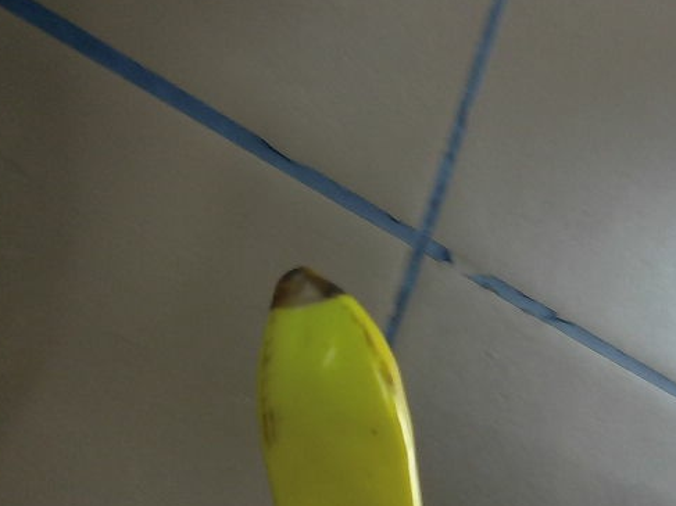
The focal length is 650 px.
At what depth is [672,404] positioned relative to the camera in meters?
0.517

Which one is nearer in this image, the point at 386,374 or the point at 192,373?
the point at 386,374

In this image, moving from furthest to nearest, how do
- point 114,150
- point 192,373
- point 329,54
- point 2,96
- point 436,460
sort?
point 436,460 > point 329,54 > point 192,373 > point 114,150 > point 2,96

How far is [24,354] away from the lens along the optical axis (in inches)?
10.98

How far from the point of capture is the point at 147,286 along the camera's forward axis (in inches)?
12.03

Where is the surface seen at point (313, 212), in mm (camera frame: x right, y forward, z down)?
(-14, 349, -22)

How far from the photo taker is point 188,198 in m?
0.314

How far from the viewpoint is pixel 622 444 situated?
0.487 m

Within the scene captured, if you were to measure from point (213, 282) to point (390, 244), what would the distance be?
0.359 ft

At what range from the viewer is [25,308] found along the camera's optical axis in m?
0.279

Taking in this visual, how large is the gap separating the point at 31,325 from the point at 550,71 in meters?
0.355

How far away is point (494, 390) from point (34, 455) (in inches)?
10.79

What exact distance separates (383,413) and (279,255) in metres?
0.205

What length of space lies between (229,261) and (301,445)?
193mm

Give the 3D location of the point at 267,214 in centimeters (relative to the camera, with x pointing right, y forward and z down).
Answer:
(-3.7, 33.6, -2.0)

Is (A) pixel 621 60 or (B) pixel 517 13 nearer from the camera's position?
(B) pixel 517 13

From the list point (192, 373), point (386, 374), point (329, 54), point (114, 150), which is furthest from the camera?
point (329, 54)

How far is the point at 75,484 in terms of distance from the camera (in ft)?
0.954

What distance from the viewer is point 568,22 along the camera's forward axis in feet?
1.465

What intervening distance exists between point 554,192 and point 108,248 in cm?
29.6

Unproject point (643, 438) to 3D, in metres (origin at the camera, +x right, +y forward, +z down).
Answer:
(0.232, 0.499, 0.141)

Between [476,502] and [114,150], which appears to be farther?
[476,502]

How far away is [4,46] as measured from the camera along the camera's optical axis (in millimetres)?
272
